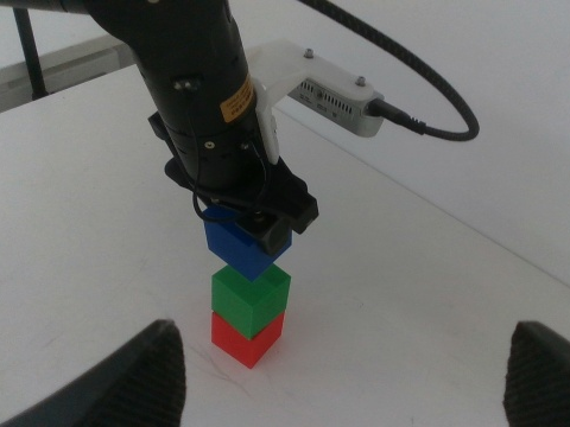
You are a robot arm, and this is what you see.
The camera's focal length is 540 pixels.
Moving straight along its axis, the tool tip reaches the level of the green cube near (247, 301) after 0.30 metres.
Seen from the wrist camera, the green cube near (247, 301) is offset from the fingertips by 0.07 metres to the left.
